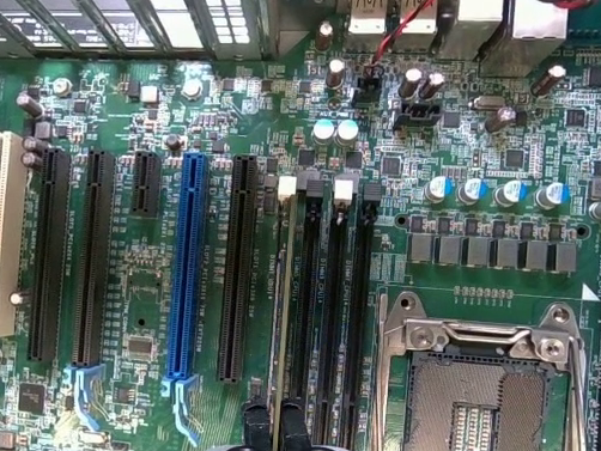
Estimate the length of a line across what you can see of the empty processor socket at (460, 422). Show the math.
Real size ≈ 5.0 cm
Endpoints: (407, 416), (541, 432)
Size in the image = √((541 − 407)² + (432 − 416)²) = 135 px
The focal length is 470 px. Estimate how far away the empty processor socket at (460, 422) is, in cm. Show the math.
Distance = focal length × real size ÷ size in the image = 470 × 5.0 ÷ 135 = 17.4 cm
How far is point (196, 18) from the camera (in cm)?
16.7
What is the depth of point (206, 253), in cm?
19.6
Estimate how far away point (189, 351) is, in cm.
19.1
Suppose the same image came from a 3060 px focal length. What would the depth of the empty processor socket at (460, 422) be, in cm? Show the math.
Distance = focal length × real size ÷ size in the image = 3060 × 5.0 ÷ 135 = 113.3 cm
